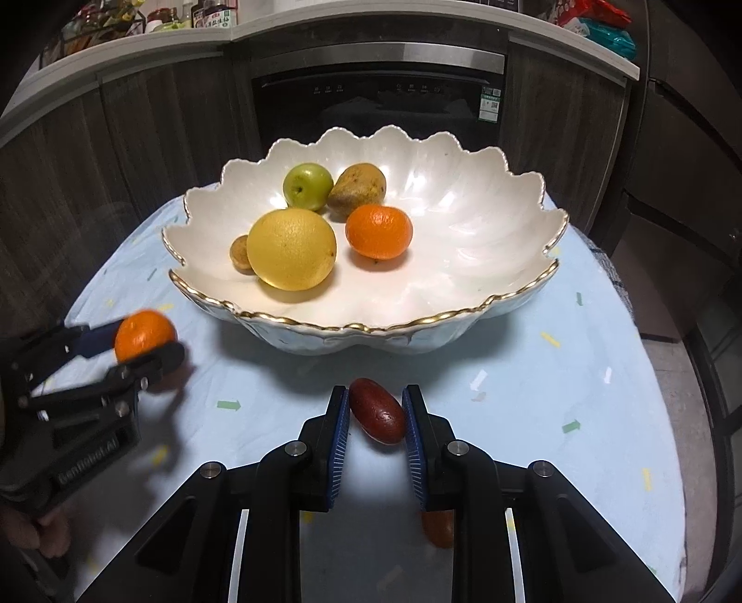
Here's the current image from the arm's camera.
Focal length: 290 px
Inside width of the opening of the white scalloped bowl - 28 centimeters
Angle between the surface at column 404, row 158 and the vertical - 34 degrees
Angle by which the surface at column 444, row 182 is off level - 48 degrees
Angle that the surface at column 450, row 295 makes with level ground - 15 degrees
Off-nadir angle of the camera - 44 degrees
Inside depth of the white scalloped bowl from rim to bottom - 6 centimeters
